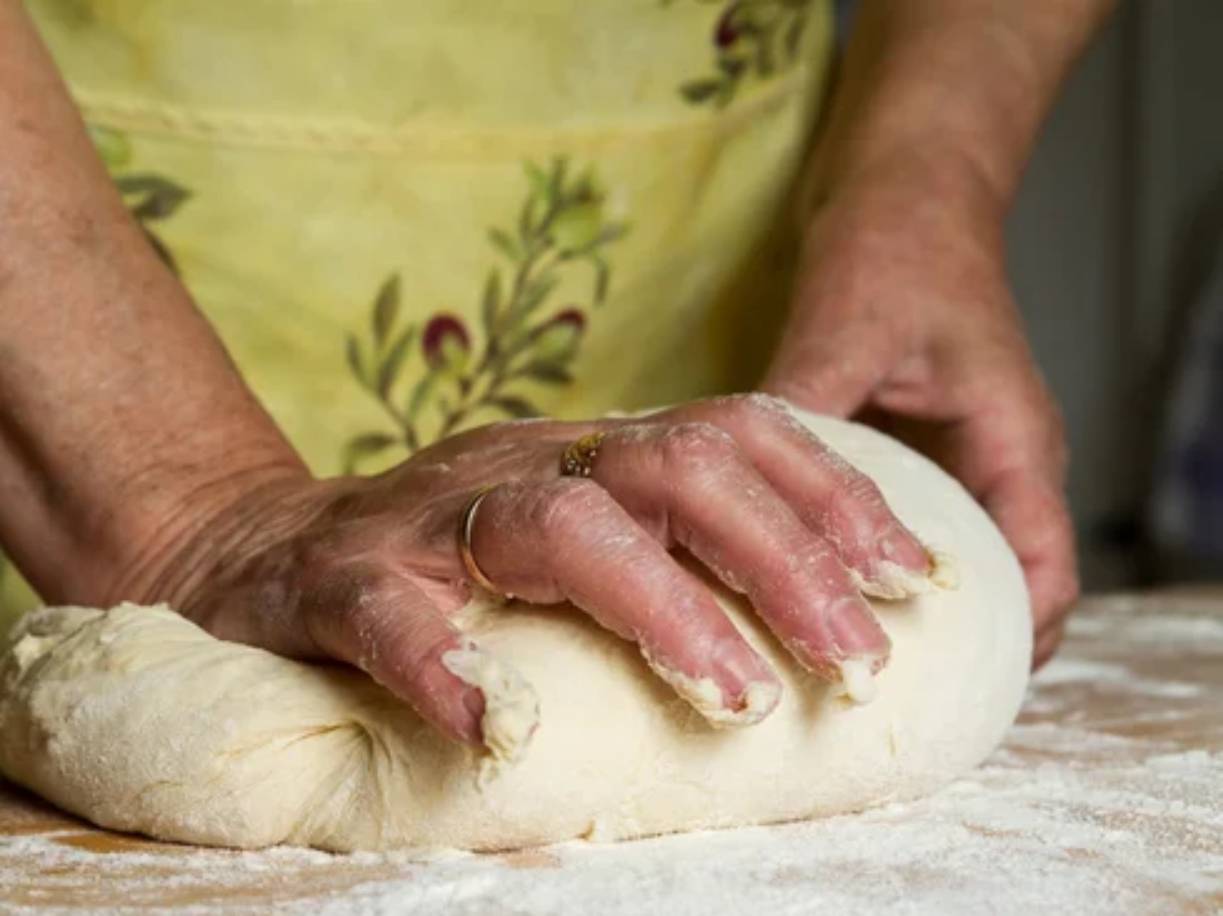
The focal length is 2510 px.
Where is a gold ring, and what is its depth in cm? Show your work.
Location: (468, 539)
Edges: (473, 494), (483, 589)
Apparent span = sqrt((483 - 473)^2 + (589 - 494)^2) = 96 px
True span: about 2.0 cm
Depth = focal length * true span / apparent span = 2510 * 2.0 / 96 = 52.3 cm
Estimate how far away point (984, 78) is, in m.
0.773
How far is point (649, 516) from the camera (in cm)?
52.3
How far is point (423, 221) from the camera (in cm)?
75.2
